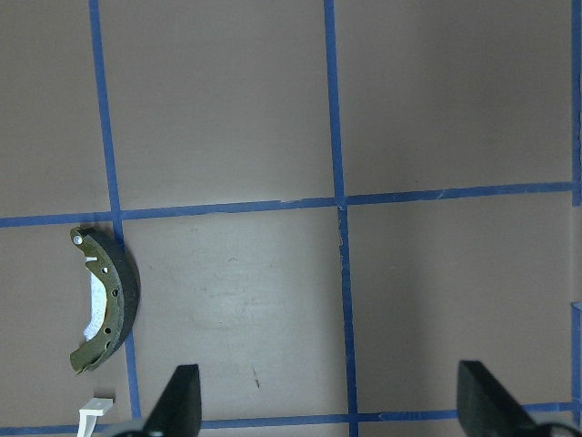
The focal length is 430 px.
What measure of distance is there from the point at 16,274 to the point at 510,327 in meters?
0.544

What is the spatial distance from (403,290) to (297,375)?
0.150 m

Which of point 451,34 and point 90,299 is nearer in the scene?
point 451,34

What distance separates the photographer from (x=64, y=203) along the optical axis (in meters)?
0.457

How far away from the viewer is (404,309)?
46.0cm

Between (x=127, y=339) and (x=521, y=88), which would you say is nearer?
(x=521, y=88)

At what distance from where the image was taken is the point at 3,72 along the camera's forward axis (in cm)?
43.9

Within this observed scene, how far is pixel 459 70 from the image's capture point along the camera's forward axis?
0.423 m

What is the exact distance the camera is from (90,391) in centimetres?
48.5

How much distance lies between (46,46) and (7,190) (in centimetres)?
15.8

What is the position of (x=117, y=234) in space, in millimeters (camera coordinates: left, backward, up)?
(196, -460, -16)

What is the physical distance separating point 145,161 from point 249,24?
176mm

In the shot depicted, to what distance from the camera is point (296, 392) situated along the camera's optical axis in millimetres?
477

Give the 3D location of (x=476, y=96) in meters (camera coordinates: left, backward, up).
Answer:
(-0.179, -0.426, 0.123)

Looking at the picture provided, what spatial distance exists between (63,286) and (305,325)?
27.1 centimetres

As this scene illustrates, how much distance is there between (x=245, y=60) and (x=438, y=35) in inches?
7.63

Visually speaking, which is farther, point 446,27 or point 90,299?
point 90,299

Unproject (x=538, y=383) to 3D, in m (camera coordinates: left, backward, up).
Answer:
(-0.263, -0.464, -0.180)

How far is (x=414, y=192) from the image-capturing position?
442 millimetres

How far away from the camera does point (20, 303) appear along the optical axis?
47.4cm

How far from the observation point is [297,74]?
1.409ft
